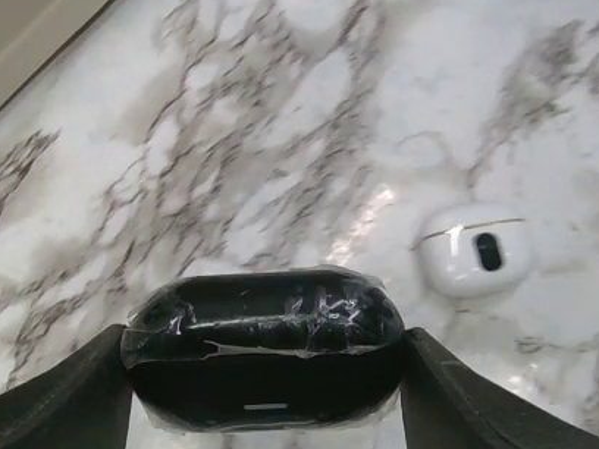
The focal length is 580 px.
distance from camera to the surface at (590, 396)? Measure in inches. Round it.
11 inches.
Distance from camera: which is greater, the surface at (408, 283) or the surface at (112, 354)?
The surface at (408, 283) is further away.
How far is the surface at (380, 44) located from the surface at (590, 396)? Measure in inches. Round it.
Around 9 inches.
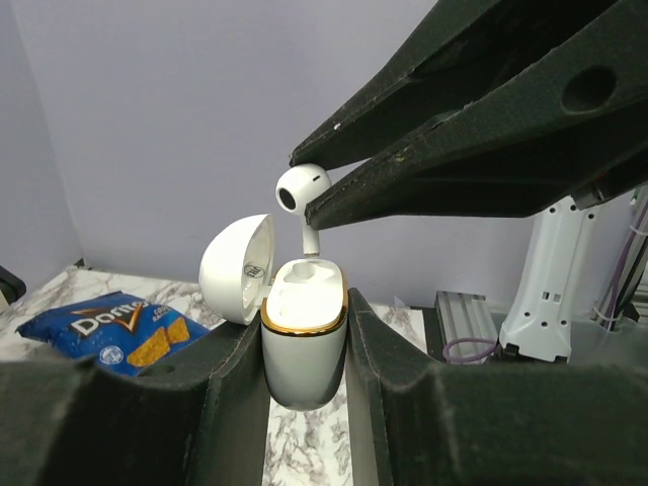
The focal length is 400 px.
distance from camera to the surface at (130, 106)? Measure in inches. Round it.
27 inches.
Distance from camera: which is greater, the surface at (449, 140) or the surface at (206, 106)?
The surface at (206, 106) is further away.
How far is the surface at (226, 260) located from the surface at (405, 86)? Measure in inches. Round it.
Around 3 inches.
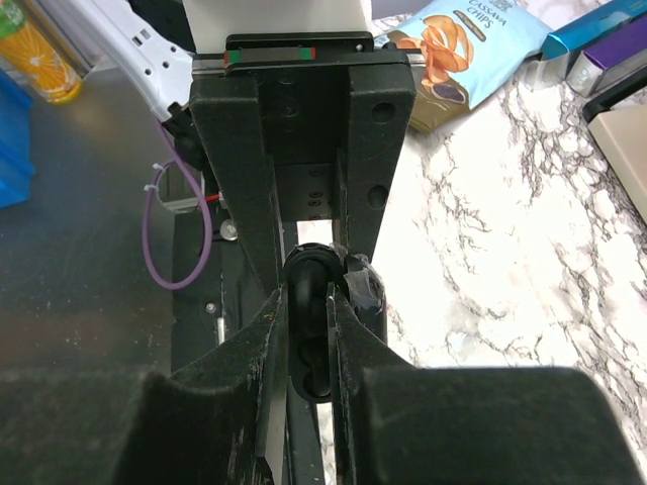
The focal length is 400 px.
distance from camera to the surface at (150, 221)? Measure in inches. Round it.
21 inches.
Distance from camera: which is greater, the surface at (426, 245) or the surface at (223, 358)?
The surface at (426, 245) is further away.
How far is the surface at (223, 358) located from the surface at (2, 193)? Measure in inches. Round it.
Around 24 inches.
